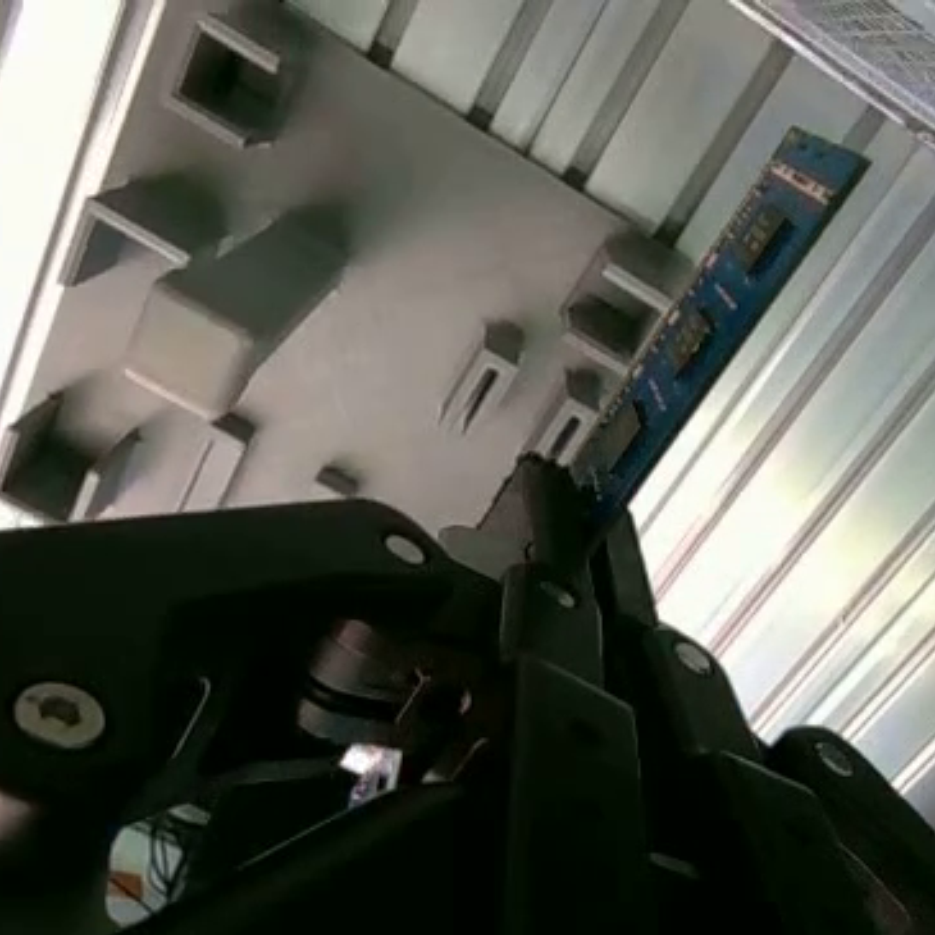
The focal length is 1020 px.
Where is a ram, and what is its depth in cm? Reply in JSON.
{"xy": [713, 308], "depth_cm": 14.9}
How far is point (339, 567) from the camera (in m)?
0.11
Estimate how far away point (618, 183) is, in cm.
36.3
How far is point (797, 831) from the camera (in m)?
0.10
